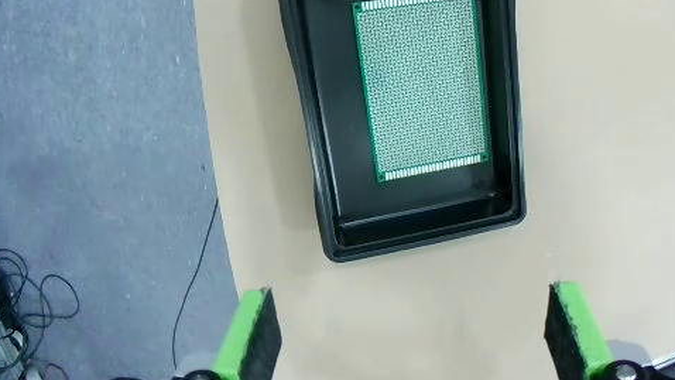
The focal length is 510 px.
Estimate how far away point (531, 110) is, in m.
0.358
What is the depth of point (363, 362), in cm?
38.1
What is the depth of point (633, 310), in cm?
44.1
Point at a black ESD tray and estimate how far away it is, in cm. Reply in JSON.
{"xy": [370, 216], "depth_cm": 34.5}
